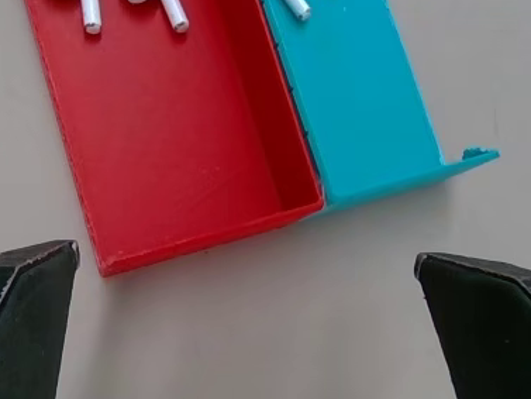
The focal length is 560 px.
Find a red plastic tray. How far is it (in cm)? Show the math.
Position in the image: (180, 126)
Endpoints: (49, 86), (266, 25)
Size in pixels = sqrt((266 - 49)**2 + (86 - 25)**2) = 225 px
True size ~ 7.6 cm
Depth = focal length * true size / size in pixels = 560 * 7.6 / 225 = 18.9 cm
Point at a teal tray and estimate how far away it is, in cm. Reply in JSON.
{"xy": [375, 144], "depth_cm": 21.4}
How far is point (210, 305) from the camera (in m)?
0.191
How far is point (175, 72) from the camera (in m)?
0.203
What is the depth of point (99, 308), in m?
0.182
